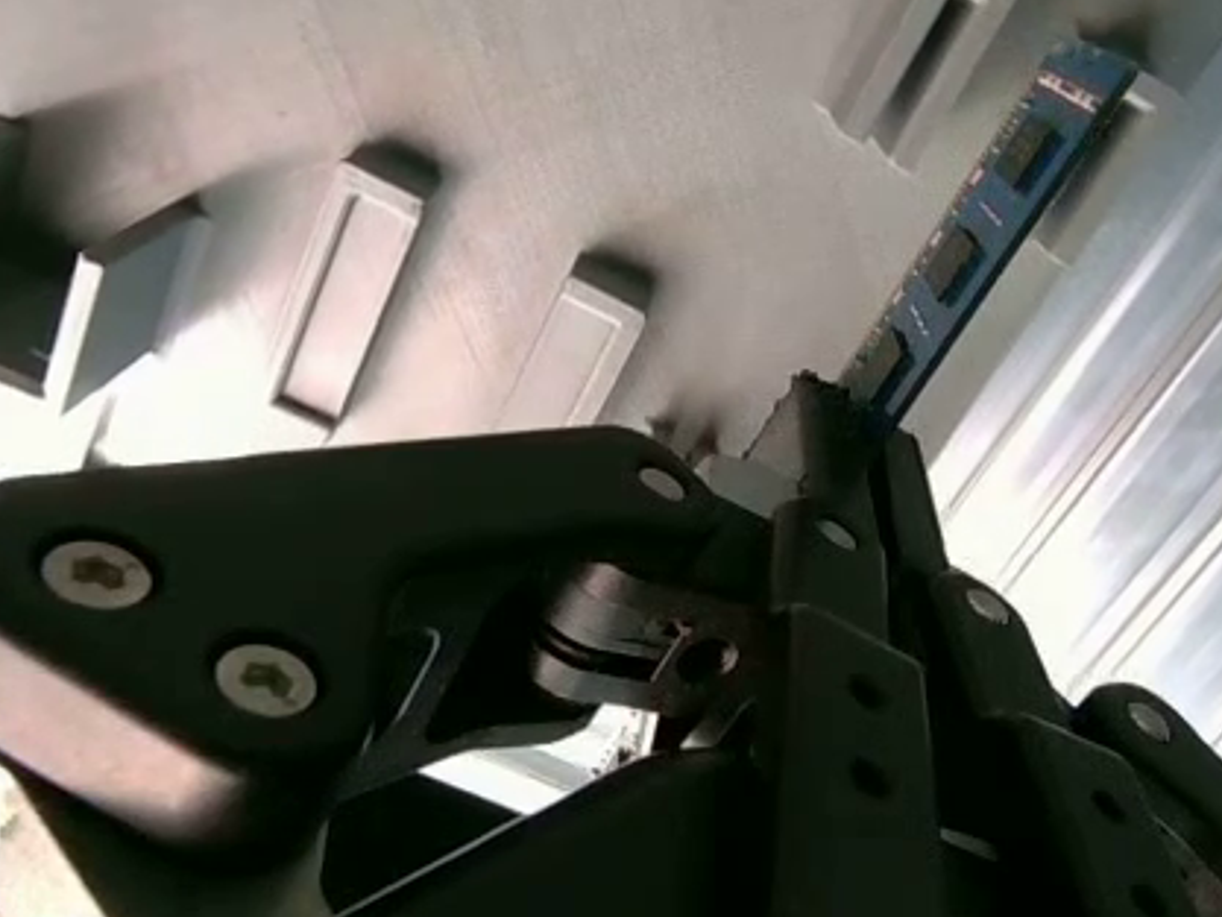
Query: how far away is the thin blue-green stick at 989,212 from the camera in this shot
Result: 15.6cm
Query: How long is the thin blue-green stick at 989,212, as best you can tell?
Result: 5.4cm
